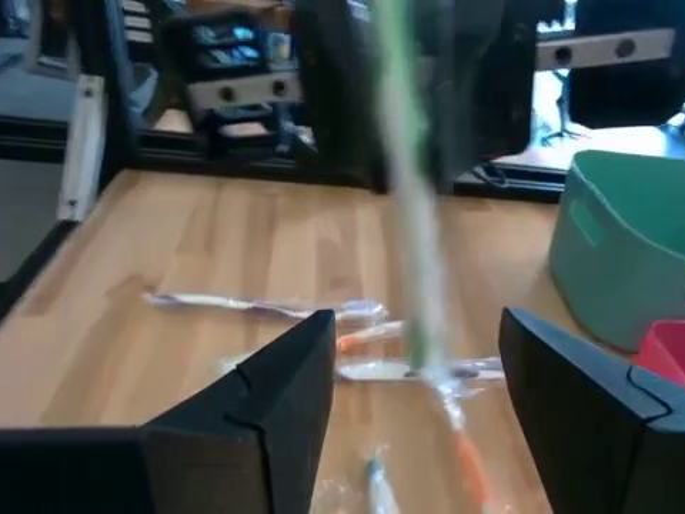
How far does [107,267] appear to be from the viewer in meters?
0.426

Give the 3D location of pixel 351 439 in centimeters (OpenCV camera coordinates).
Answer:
(0.7, 12.1, 31.1)

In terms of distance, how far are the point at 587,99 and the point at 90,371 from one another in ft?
1.133

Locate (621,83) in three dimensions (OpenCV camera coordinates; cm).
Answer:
(10.0, -6.2, 15.7)

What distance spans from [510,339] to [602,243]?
1.051 ft

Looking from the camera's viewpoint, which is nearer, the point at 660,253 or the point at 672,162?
the point at 660,253

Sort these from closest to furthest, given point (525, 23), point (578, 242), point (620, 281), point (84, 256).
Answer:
1. point (525, 23)
2. point (620, 281)
3. point (578, 242)
4. point (84, 256)

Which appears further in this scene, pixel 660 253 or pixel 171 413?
pixel 660 253

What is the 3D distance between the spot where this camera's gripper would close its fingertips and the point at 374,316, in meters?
0.295

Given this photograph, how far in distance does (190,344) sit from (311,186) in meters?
0.273

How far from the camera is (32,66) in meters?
2.521

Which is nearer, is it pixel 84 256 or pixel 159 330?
pixel 159 330

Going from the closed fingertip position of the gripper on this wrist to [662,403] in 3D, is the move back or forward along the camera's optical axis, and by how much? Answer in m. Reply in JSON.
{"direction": "back", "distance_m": 0.047}

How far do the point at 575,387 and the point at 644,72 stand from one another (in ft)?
0.442

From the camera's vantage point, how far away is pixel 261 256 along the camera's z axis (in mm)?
458

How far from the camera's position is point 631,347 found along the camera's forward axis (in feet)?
1.237

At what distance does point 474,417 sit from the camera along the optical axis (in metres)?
0.330

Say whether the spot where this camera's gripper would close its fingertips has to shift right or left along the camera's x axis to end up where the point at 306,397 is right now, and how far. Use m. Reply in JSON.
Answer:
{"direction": "left", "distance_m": 0.026}

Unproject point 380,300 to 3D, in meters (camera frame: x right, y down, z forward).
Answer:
(0.035, 0.039, 0.421)

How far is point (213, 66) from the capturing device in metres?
0.176

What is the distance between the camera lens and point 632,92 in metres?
0.157

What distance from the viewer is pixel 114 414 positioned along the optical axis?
0.313 meters

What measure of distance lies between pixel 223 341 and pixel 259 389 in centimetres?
31.3

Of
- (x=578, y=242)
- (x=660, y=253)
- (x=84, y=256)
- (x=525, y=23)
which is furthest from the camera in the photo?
(x=84, y=256)

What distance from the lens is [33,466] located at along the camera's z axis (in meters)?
0.036

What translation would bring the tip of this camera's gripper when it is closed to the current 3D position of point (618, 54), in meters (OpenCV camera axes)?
(0.072, -0.086, 0.039)

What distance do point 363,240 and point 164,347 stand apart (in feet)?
0.725
